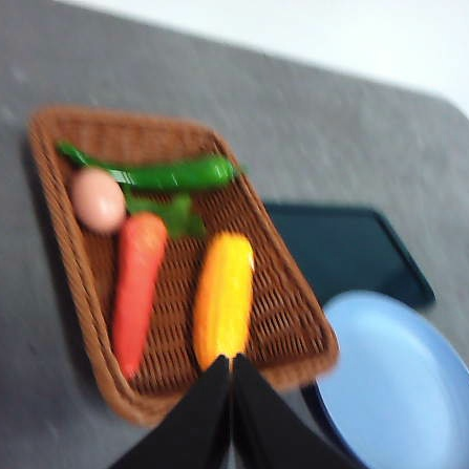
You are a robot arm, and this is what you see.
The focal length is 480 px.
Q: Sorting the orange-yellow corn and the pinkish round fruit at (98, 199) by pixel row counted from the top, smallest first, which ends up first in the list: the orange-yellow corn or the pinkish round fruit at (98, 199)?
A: the pinkish round fruit
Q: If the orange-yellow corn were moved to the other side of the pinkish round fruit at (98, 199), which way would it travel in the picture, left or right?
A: left
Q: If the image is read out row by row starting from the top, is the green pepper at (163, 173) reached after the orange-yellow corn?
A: no
